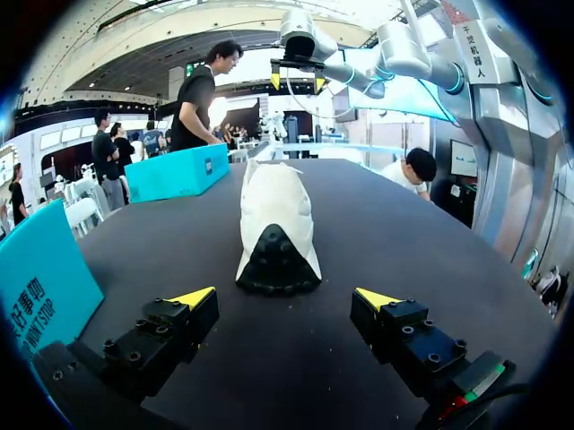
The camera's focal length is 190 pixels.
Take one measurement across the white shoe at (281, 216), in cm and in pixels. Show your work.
Real size ≈ 11.9 cm
Edge pixels: (277, 290), (285, 165)
Size in the image = √((285 − 277)² + (290 − 165)²) = 125 px
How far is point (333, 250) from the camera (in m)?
0.251
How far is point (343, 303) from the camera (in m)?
0.167
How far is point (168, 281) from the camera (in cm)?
19.6
